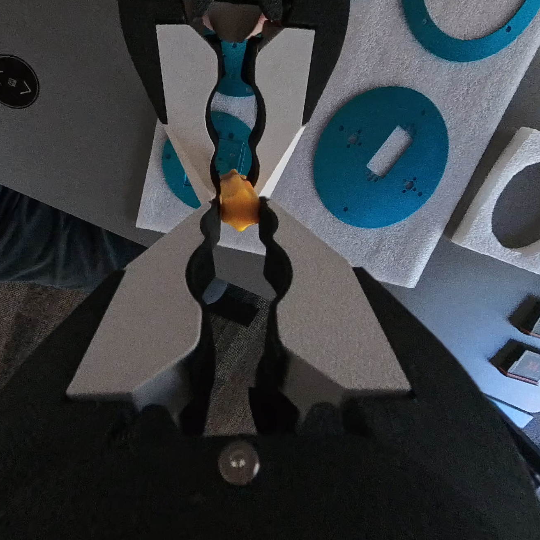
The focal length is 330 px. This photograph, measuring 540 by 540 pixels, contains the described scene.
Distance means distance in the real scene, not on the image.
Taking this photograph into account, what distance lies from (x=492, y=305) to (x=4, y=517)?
44.7cm

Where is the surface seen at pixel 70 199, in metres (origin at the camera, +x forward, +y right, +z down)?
(0.251, -0.164, -0.058)

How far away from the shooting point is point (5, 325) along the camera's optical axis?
103.3 cm

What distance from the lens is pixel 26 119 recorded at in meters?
0.218

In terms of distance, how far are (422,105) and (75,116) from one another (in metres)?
0.274

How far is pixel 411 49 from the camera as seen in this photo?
0.248 m

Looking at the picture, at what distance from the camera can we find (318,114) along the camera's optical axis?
0.842ft

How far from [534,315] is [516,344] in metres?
0.044

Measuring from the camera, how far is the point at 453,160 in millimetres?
299

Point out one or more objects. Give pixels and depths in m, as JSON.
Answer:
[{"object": "round black button", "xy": [12, 80], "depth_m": 0.205}, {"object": "handle", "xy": [236, 204], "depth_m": 0.135}]

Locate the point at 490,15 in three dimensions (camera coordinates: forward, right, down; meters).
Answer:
(0.248, 0.168, -0.198)

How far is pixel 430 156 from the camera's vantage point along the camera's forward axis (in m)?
0.291

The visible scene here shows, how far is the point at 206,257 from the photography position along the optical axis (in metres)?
0.103

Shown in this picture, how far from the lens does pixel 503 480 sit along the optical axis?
5.9cm

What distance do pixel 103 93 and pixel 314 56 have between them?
0.170m
